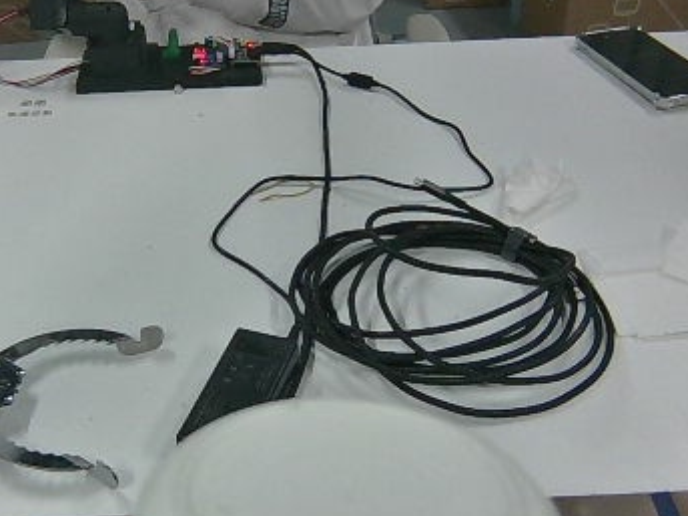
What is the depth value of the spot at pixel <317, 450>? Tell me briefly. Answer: 13.3 centimetres from the camera.
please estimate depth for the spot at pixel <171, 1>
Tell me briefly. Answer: About 116.2 centimetres from the camera.
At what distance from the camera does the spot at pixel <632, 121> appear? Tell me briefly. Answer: Approximately 92.3 centimetres.
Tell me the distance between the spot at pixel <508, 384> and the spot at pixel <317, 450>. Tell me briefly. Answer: Looks like 52.2 centimetres.
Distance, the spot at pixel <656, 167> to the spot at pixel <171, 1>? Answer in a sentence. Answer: They're about 63.1 centimetres apart.
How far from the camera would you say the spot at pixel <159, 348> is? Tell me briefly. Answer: 65.6 centimetres from the camera.
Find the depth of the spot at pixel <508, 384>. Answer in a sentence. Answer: Its depth is about 63.9 centimetres.
